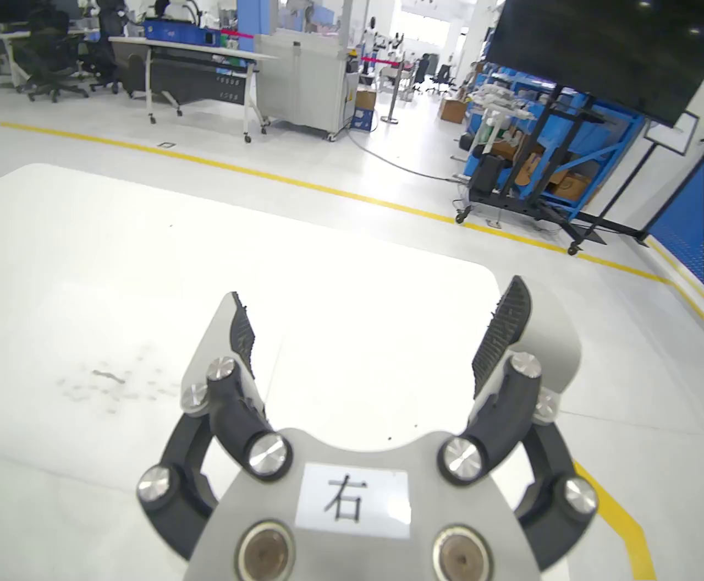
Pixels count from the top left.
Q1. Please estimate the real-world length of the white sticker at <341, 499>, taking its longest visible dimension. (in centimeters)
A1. 2.2 cm

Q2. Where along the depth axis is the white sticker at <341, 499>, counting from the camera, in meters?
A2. 0.050 m

